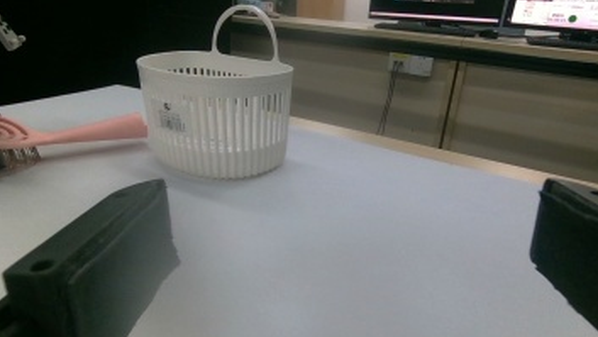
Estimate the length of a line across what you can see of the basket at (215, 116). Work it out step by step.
True size ≈ 14.0 cm
Opposite edges: (144, 104), (290, 84)
Apparent size = √((290 - 144)² + (104 - 84)²) = 147 px
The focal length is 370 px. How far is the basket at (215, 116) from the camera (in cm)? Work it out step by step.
Distance = focal length · true size / apparent size = 370 · 14.0 / 147 = 35.2 cm
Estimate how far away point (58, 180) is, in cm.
33.3
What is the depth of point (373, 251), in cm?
26.8
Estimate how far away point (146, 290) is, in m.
0.076
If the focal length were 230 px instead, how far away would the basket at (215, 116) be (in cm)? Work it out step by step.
Distance = focal length · true size / apparent size = 230 · 14.0 / 147 = 21.9 cm
